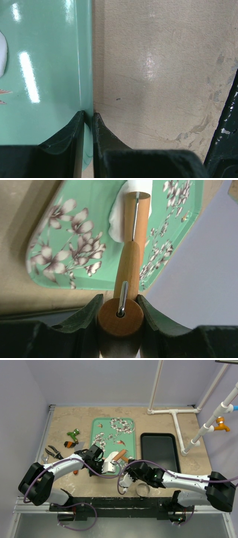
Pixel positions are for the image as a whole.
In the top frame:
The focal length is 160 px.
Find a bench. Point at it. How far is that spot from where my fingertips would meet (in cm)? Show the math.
Where the fingertips would meet: at (89, 116), depth ≈ 14.8 cm
Bench: at (160, 74), depth ≈ 14.1 cm
Forward = object depth - fingertip depth = 14.1 - 14.8 = -0.7 cm
Right of the fingertips ≈ 6.4 cm
Down from the fingertips ≈ -3.9 cm
Distance = sqrt(forward^2 + right^2 + down^2) = sqrt((-0.7)^2 + 6.4^2 + (-3.9)^2) = 7.5 cm
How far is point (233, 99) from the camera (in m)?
0.151
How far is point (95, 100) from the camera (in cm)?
15.1
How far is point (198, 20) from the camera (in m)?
0.124
